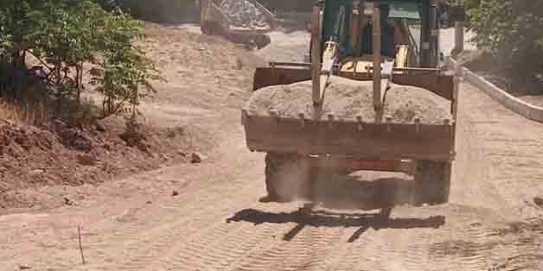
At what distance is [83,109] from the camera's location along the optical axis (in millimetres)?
18103

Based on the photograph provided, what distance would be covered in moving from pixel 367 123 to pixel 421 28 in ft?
13.6

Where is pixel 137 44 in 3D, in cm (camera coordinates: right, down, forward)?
(-399, -273, 3187)

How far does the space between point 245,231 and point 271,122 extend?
1448 mm

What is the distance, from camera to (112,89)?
18039 mm

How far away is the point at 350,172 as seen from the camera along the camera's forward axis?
12.3 m

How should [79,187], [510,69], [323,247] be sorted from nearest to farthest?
[323,247]
[79,187]
[510,69]

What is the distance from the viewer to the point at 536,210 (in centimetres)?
1220

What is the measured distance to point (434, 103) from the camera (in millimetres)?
11880

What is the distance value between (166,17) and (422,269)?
4436 cm

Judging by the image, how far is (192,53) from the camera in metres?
31.6

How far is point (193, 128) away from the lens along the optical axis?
20.5m

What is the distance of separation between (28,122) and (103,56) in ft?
8.42

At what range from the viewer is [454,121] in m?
11.7

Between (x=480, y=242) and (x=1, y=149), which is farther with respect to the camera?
(x=1, y=149)

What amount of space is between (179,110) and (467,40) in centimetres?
2072

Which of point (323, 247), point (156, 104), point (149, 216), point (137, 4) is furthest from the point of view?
point (137, 4)

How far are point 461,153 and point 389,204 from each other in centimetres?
512

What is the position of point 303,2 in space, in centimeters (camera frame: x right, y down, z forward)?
(165, -699, 5520)

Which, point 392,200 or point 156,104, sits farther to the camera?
point 156,104

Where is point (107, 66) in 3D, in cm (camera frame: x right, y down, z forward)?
(-276, -118, 1810)

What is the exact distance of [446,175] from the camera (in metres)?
12.2

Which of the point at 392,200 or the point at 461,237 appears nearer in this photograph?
the point at 461,237
